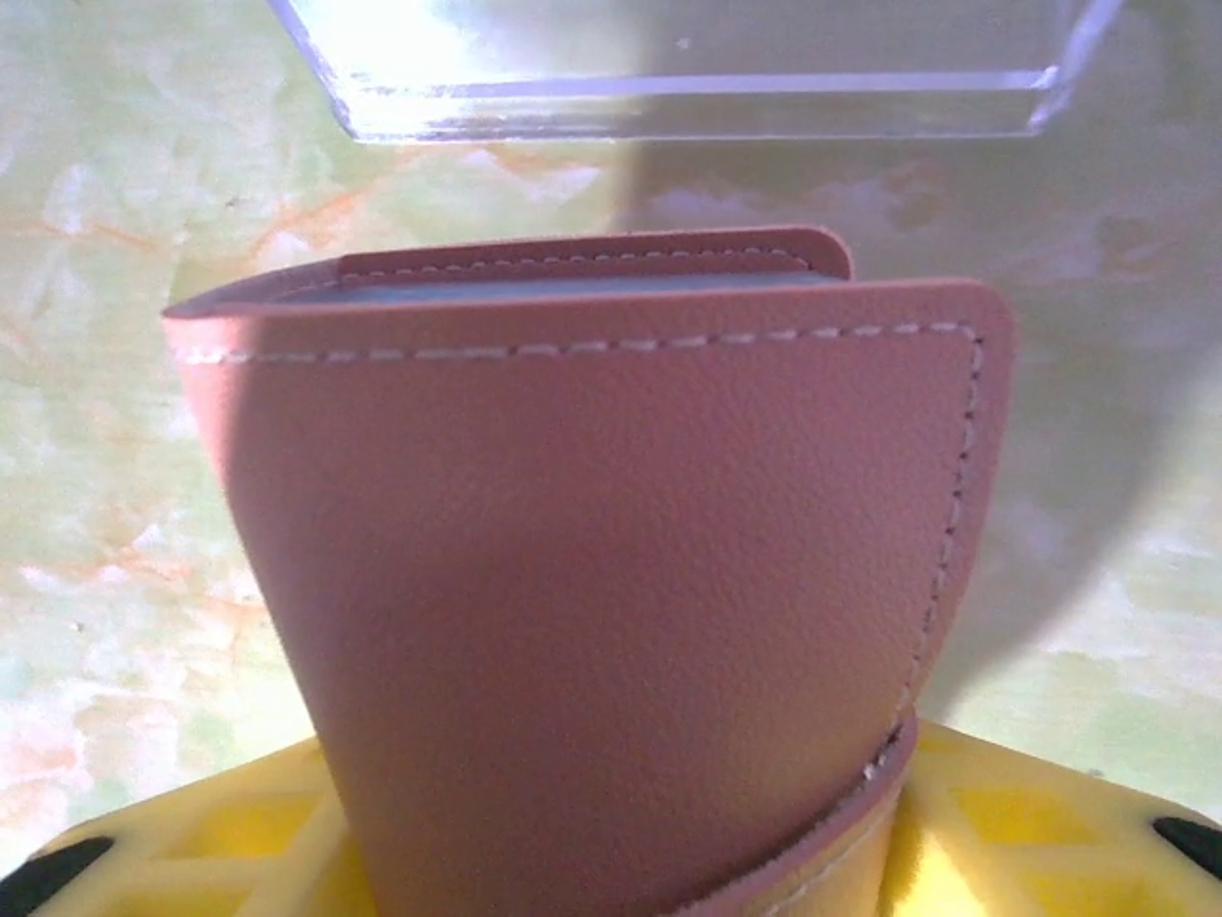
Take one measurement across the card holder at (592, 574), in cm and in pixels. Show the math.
Actual span ≈ 5.3 cm
Opposite edges: (254, 572), (969, 572)
Apparent span = 969 − 254 = 715 px
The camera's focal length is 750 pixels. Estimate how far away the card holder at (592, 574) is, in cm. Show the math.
Depth = focal length × actual span ÷ apparent span = 750 × 5.3 ÷ 715 = 5.6 cm
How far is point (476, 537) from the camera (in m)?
0.05
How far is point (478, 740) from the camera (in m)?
0.06
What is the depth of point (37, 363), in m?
0.13
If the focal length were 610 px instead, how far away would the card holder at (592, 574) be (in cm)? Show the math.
Depth = focal length × actual span ÷ apparent span = 610 × 5.3 ÷ 715 = 4.5 cm
